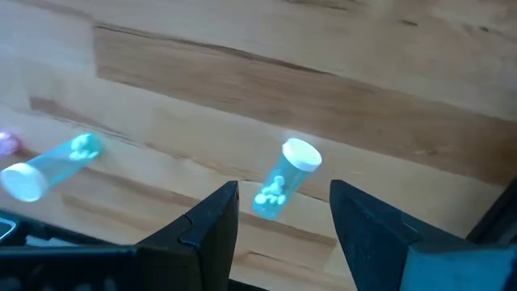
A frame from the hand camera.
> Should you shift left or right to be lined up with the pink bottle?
left
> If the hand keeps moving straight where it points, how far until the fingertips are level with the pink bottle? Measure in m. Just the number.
0.122
